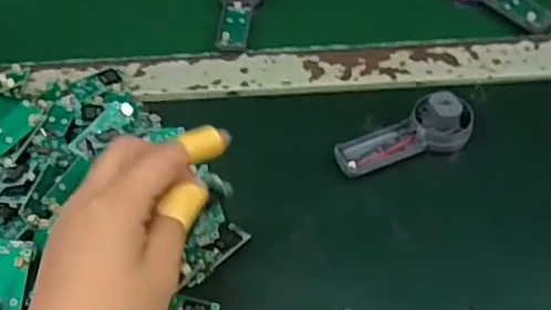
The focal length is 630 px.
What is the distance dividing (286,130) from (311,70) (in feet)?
0.210

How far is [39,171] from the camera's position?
0.384m

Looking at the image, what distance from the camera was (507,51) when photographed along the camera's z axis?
476 millimetres

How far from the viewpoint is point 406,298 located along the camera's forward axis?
36.1 centimetres

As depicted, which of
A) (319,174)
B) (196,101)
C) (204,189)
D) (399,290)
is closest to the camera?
(204,189)

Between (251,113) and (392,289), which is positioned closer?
(392,289)

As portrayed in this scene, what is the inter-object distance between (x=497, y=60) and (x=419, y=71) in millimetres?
56

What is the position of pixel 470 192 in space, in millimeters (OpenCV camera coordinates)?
(125, 24, 412)

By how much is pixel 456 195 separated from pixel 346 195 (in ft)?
0.231

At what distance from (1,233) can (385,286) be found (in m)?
0.230

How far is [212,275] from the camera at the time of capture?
14.43 inches

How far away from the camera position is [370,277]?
0.370 meters

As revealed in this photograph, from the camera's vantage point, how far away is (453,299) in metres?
0.361

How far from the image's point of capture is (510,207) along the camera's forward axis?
1.329 ft

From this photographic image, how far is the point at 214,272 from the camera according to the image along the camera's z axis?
36.7cm

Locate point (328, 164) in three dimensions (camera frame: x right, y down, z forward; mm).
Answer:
(35, 6, 421)

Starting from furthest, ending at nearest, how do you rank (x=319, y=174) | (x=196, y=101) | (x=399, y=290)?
(x=196, y=101), (x=319, y=174), (x=399, y=290)

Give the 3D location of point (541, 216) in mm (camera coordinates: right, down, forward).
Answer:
(166, 38, 400)

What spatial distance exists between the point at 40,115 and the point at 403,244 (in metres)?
0.260

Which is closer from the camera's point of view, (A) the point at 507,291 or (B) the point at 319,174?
(A) the point at 507,291

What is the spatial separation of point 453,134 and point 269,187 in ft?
0.405

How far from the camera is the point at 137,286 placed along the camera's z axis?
267 millimetres

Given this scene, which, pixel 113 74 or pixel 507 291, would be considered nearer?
pixel 507 291
